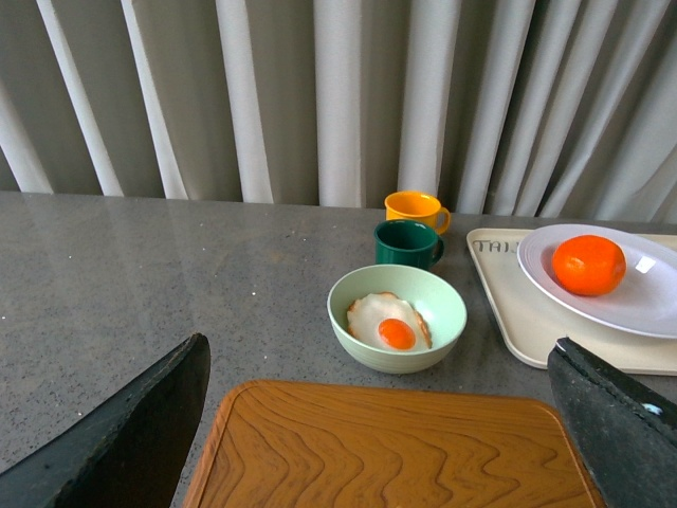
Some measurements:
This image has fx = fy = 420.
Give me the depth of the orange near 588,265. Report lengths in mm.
471 millimeters, roughly.
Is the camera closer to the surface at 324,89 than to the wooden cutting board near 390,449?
No.
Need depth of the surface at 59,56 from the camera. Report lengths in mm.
That's 580 millimeters.
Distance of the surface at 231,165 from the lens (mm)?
It's 711 millimeters away.
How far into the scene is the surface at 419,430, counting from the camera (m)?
Depth: 0.332 meters.
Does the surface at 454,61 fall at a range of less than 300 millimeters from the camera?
No.
